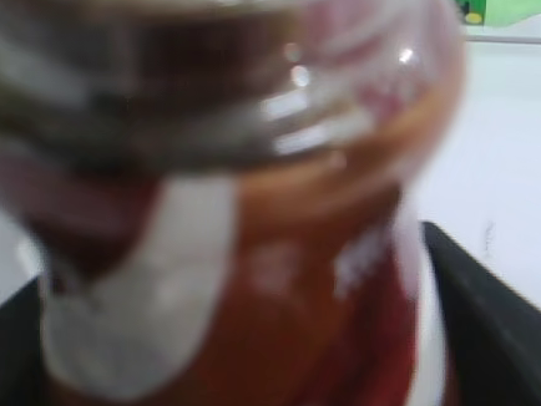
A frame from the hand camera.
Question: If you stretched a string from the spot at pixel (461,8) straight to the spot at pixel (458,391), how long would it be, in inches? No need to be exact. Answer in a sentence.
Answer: The spot at pixel (461,8) and the spot at pixel (458,391) sit about 9 inches from each other.

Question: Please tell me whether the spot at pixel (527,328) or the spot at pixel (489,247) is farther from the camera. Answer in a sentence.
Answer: From the camera's viewpoint, the farther of the spot at pixel (527,328) and the spot at pixel (489,247) is the spot at pixel (489,247).

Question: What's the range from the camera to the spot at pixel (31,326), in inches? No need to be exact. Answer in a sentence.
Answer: The estimated depth of the spot at pixel (31,326) from the camera is 3 inches.

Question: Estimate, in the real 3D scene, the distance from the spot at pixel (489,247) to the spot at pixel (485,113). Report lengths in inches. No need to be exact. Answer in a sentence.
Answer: The actual distance between the spot at pixel (489,247) and the spot at pixel (485,113) is close to 3 inches.

